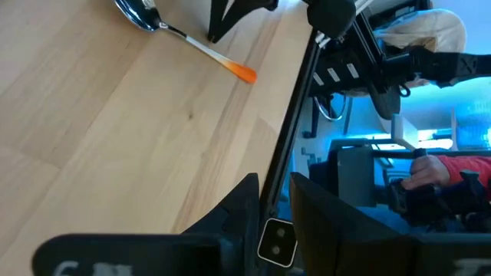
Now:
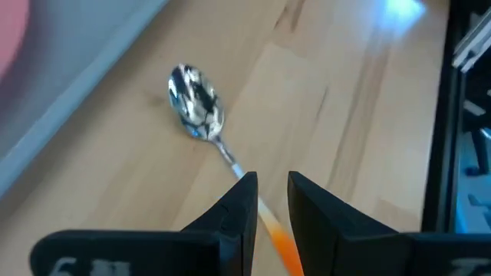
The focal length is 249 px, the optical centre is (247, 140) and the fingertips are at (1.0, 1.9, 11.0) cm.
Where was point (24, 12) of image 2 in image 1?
out of view
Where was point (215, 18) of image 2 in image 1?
out of view
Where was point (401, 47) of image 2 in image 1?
[289, 17]
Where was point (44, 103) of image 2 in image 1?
out of view
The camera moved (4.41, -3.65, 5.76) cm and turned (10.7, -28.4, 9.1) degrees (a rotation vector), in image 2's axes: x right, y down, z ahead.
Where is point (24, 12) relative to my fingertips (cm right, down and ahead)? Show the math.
In image 1: out of view, so can't triangulate
Depth by eye ≈ 15.8 cm
Right of the camera ≈ -14.3 cm
Down from the camera ≈ -8.2 cm
Offset = (right, down, depth) - fingertips = (-14.3, -8.2, 15.8) - (1.0, 1.9, 11.0) = (-15.3, -10.1, 4.8) cm
Between the fingers? no
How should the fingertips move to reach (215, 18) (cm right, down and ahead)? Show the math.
In image 1: out of view, so can't triangulate
Depth by eye ≈ 21.8 cm
Right of the camera ≈ -2.9 cm
Down from the camera ≈ -10.8 cm
Offset = (right, down, depth) - fingertips = (-2.9, -10.8, 21.8) - (1.0, 1.9, 11.0) = (-3.9, -12.7, 10.8) cm
Between the fingers? no
